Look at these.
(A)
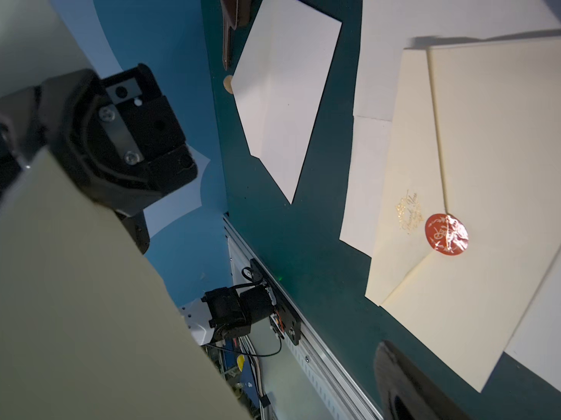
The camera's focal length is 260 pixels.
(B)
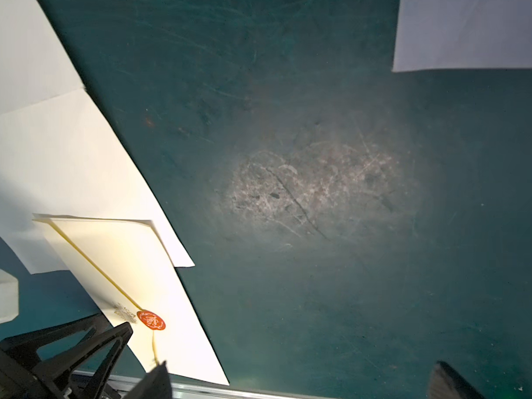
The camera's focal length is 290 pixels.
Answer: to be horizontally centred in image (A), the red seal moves left.
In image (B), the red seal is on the left.
